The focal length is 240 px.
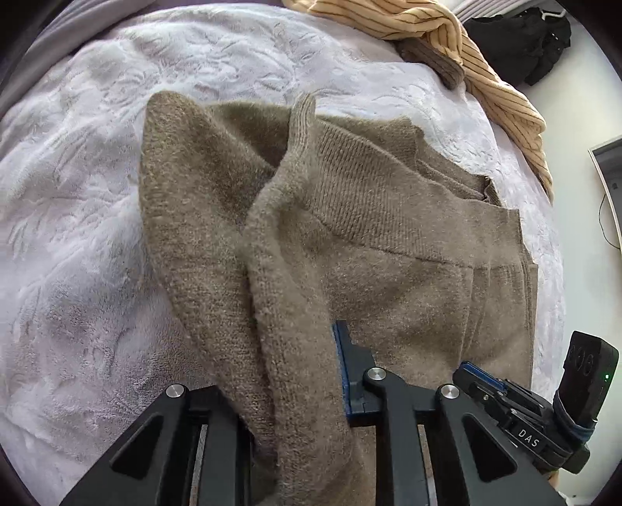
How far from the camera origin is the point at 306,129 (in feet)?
0.411

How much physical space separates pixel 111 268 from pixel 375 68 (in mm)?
294

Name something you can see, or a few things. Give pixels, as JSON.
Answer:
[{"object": "lifted sleeve", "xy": [287, 272]}, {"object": "lilac textured bedspread", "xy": [78, 194]}, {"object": "striped garment", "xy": [477, 69]}]

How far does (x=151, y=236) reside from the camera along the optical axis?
0.076 m

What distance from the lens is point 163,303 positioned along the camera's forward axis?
99 mm

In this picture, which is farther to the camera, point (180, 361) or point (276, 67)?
point (276, 67)

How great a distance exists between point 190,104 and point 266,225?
0.075 metres

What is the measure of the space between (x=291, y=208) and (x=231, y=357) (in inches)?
2.82

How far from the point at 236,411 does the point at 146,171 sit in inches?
3.71

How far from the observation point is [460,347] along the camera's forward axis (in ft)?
0.506

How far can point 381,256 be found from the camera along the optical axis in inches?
5.17

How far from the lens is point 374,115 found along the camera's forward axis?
0.532 feet

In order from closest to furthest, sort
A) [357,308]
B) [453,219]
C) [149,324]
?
[149,324], [357,308], [453,219]

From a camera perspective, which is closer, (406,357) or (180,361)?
(180,361)

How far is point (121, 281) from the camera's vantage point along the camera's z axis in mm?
92

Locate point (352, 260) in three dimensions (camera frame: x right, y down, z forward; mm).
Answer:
(21, -3, 125)

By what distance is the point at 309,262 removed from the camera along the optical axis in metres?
0.115

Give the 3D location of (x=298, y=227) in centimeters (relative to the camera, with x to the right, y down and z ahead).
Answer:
(-0.6, -1.9, 11.4)
